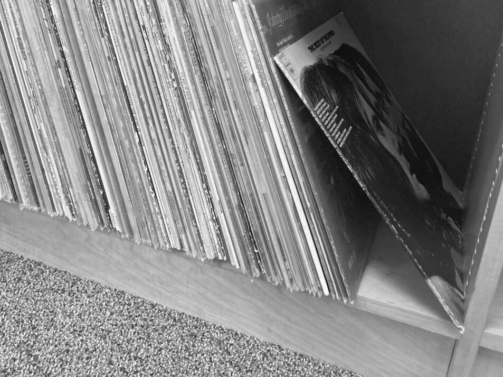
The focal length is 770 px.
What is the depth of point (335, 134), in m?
0.704
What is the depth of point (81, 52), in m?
0.752
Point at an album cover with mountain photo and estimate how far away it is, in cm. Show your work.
Position in the image: (381, 152)
Endpoints: (311, 33), (460, 327)
Size in pixels = √((460 - 311)² + (327 - 33)²) = 330 px
Actual size ≈ 33.0 cm
Depth = focal length × actual size / size in pixels = 770 × 33.0 / 330 = 77.0 cm
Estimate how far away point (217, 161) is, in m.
0.735
